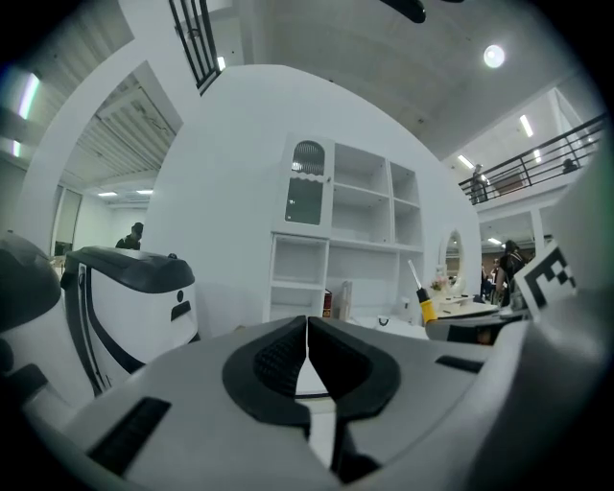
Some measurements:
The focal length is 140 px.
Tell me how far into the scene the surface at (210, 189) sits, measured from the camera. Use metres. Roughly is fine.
0.94
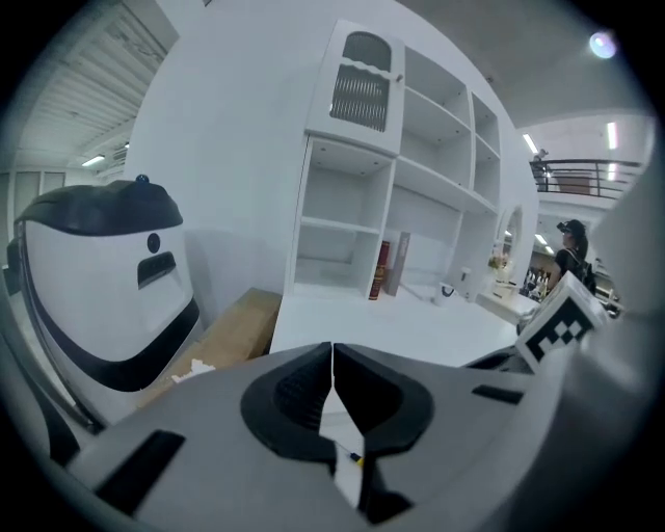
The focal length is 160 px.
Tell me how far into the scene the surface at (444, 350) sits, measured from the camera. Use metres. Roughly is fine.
0.33
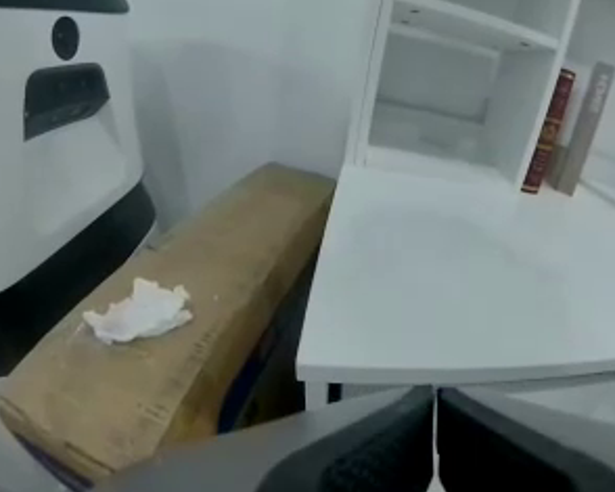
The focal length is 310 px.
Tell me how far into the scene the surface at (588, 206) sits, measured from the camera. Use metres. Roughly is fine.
0.44
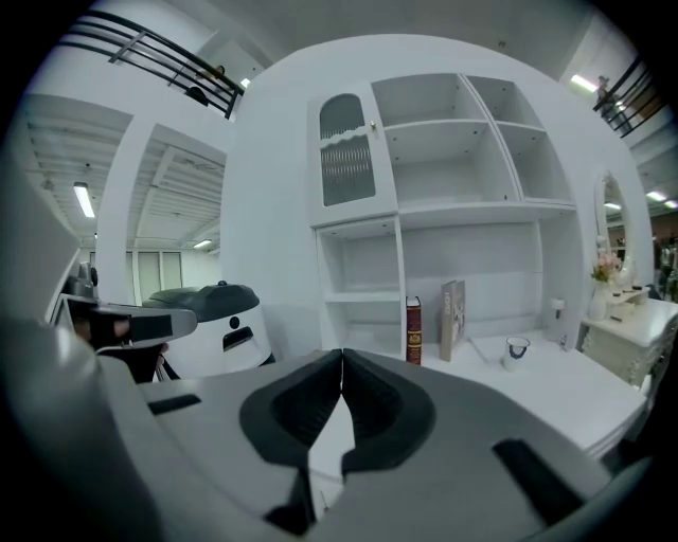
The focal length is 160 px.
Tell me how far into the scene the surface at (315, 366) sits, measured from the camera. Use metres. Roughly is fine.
0.08
